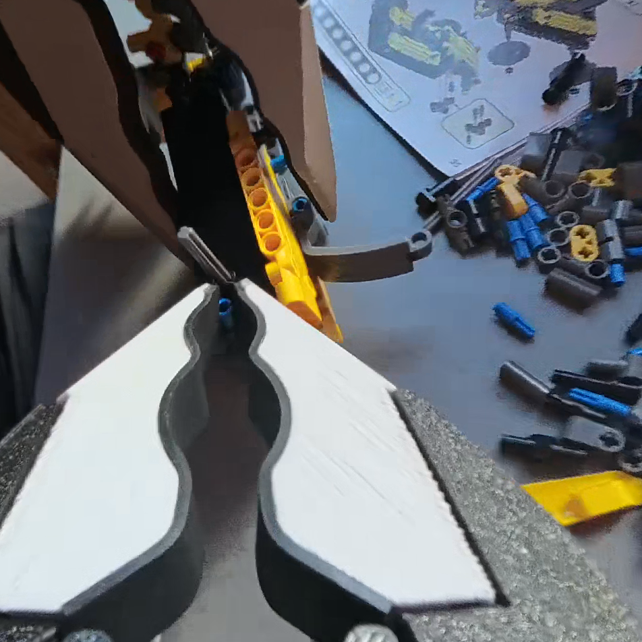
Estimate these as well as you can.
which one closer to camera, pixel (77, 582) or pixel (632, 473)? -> Pixel (77, 582) is in front.
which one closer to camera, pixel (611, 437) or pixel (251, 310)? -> Pixel (251, 310) is in front.
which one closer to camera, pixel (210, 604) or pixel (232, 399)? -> Pixel (210, 604) is in front.
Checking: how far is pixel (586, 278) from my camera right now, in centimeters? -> Pixel (586, 278) sits about 20.4 centimetres away.
